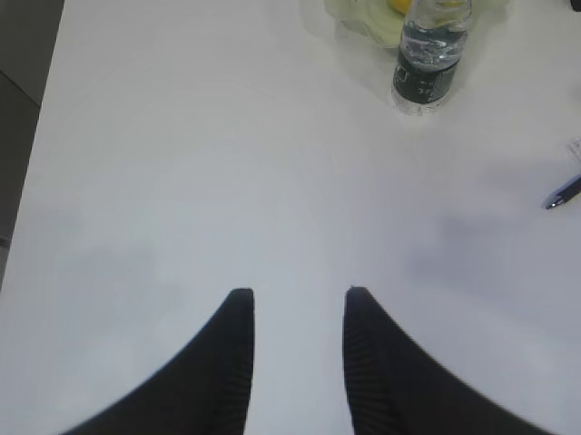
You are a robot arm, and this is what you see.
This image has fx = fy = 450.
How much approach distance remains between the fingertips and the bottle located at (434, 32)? 32.0 centimetres
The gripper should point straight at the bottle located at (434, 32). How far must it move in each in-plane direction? 12.0 centimetres to the right; 7.1 centimetres up
